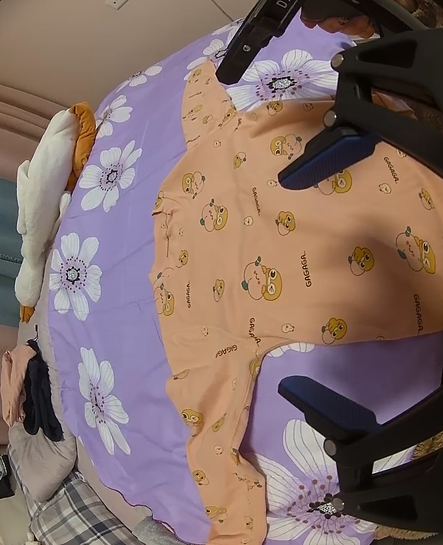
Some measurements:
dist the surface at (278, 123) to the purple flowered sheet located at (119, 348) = 44.6 cm.
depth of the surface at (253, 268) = 24.6 cm.
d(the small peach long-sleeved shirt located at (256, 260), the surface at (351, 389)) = 16.0 cm.
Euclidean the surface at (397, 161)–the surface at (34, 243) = 92.7 cm.
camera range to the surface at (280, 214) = 23.7 cm.
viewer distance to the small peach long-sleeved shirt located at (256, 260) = 24.6 cm.
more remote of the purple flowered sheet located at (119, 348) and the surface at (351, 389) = The purple flowered sheet located at (119, 348).
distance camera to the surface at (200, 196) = 31.5 cm.
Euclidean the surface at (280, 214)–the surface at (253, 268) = 6.4 cm.
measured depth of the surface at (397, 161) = 16.6 cm.
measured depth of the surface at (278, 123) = 25.6 cm.
